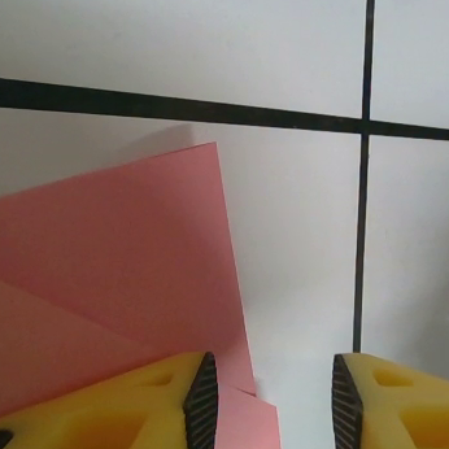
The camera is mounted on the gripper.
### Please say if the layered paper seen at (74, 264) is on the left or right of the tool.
left

